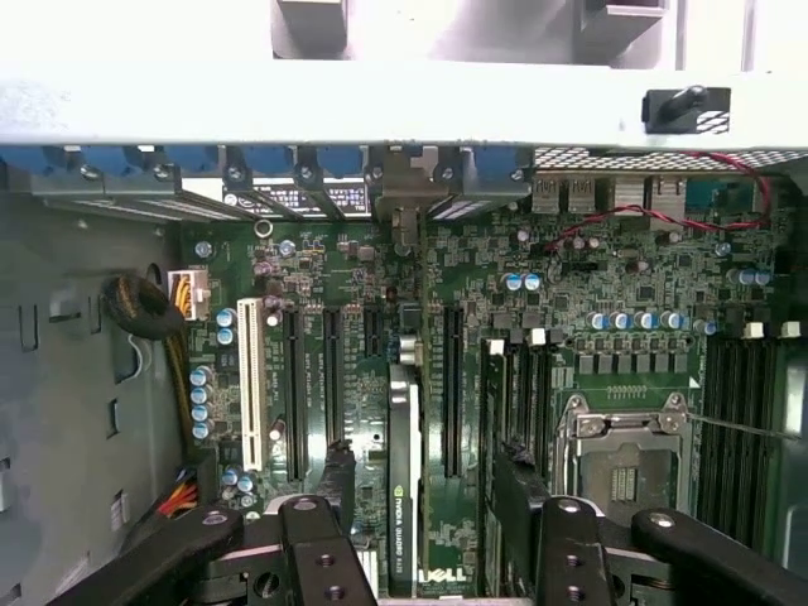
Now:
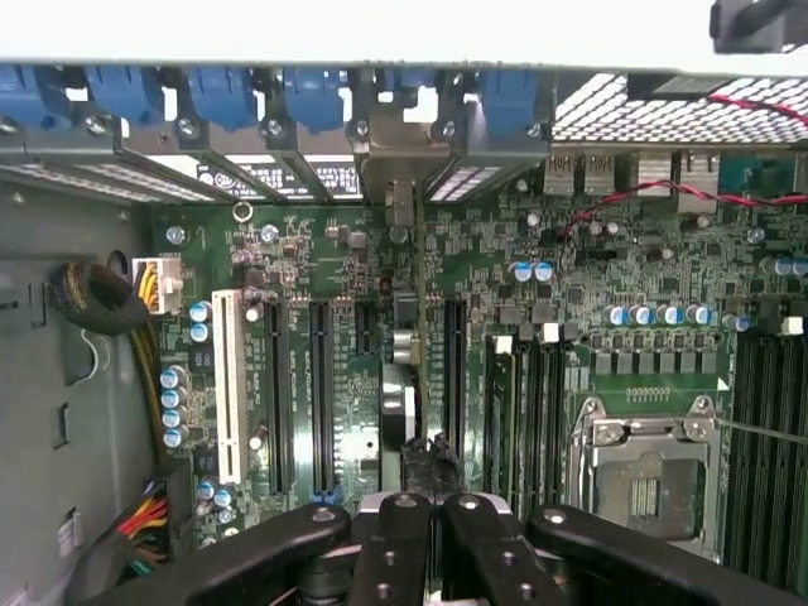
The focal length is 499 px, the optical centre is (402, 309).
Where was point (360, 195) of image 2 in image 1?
[368, 213]
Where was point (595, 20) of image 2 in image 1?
[556, 110]
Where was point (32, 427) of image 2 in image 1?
[91, 419]
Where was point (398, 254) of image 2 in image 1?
[402, 266]
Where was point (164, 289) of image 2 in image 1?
[196, 298]
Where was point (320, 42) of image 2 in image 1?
[351, 127]
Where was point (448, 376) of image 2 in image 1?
[447, 375]
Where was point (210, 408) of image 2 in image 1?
[234, 403]
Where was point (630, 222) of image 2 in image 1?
[610, 237]
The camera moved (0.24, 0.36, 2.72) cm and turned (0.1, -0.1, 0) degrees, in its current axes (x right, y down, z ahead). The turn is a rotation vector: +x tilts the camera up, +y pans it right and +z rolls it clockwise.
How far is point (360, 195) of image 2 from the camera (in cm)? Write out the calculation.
Same point in image 1: (368, 213)
Lens distortion: small
With the camera's turn undone = (368, 213) rotated by (-0.1, 0.1, 0) degrees = (369, 214)
Disparity in y = 214 - 195 = 19 px
Pixels from centre = 214 - 309 = -95 px
Depth = (focal length * move down - pixels from centre * move ahead) / disparity = (499 * 0.36 - (-95) * 2.72) / 19 = (179.64 - (-258.4)) / 19 = 438.04 / 19 = 23.1 cm
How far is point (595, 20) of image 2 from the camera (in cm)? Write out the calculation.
Same point in image 1: (556, 110)
Lens distortion: small
With the camera's turn undone = (556, 110) rotated by (-0.1, 0.1, 0) degrees = (557, 111)
Disparity in y = 111 - 20 = 91 px
Pixels from centre = 111 - 309 = -198 px
Depth = (focal length * move down - pixels from centre * move ahead) / disparity = (499 * 0.36 - (-198) * 2.72) / 91 = (179.64 - (-538.56)) / 91 = 718.2 / 91 = 7.9 cm
